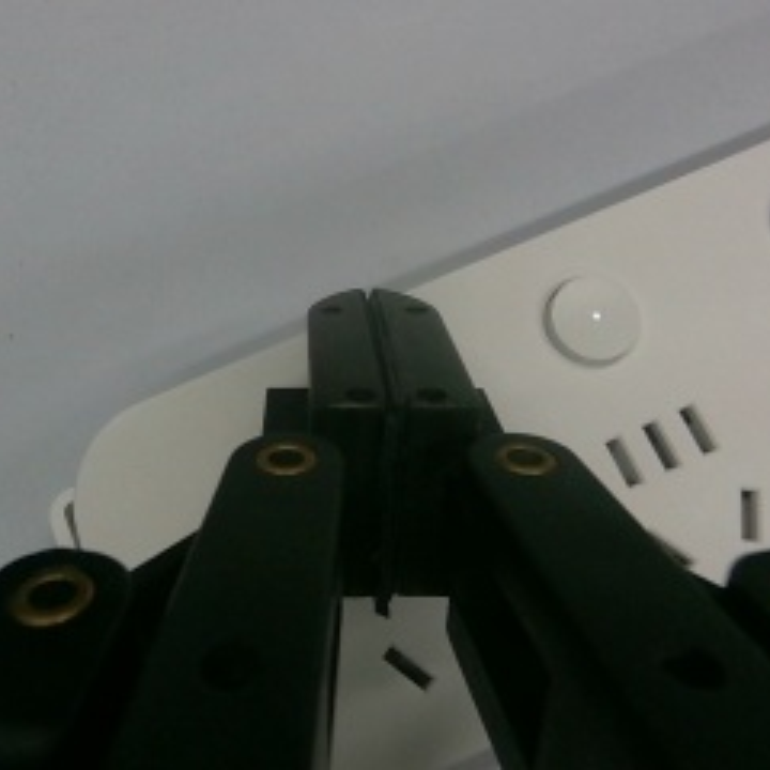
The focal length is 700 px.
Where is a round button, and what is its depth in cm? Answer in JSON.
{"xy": [595, 322], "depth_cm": 11.1}
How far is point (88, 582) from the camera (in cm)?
6.2
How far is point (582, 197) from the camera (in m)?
0.153
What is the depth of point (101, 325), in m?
0.151
